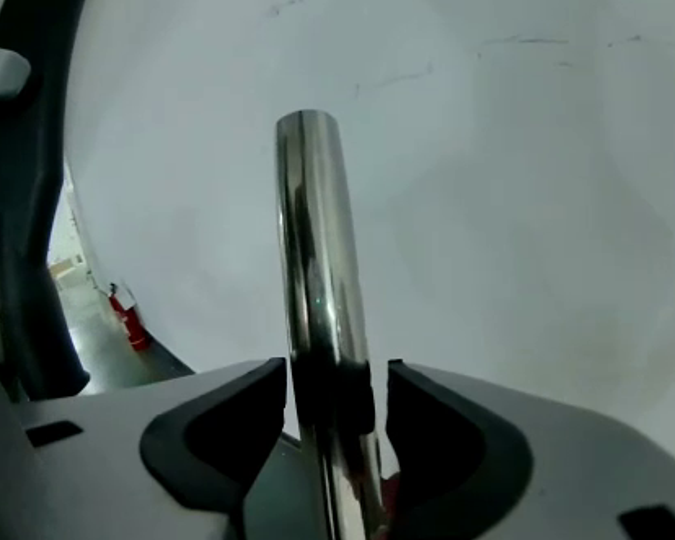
Q: Where along the depth axis is the point at 419,75, counting from the camera? Tell me briefly.
A: About 197 millimetres.
Q: Where along the depth axis is the point at 127,211, counting from the camera? Tell me briefly.
A: About 747 millimetres.
Q: Where along the depth axis is the point at 139,338, counting from the camera? Tell me briefly.
A: About 1225 millimetres.
Q: Where along the depth axis is the point at 132,266, counting from the camera? Tell me briefly.
A: About 954 millimetres.
Q: Where along the depth axis is the point at 217,281, counting from the camera? Tell me briefly.
A: About 555 millimetres.
Q: Where along the depth axis is the point at 180,198, counting from the camera? Tell me briefly.
A: About 508 millimetres.
Q: camera to the point at 533,180 distance pls
Tell me briefly.
A: Around 191 millimetres.
